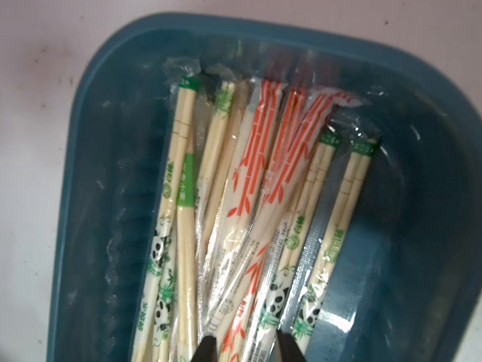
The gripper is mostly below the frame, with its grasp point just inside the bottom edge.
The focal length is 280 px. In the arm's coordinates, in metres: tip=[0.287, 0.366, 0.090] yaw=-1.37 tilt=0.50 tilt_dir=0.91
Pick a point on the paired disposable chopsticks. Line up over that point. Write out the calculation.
Paired disposable chopsticks: pixel (252, 201)
Where the gripper would land: (294, 275)
Offset right in the image ≈ -0.023 m
Offset up in the image ≈ 0.039 m
Image right, in the arm's axes = (cos(yaw), sin(yaw)) = (cos(-1.37), sin(-1.37)) = (0.199, -0.980)
Image up, in the arm's axes = (-sin(yaw), cos(yaw)) = (0.980, 0.199)
Move = offset right × image right + offset up × image up = -0.023 × (0.199, -0.980) + 0.039 × (0.980, 0.199) = (0.034, 0.030) m
New position = tip + move = (0.287, 0.366) + (0.034, 0.030) = (0.321, 0.396) m
Distance to move = √(0.034² + 0.030²) = 0.045 m
Lined up already (within 0.02 m)? 0.045 ≥ 0.02, so no
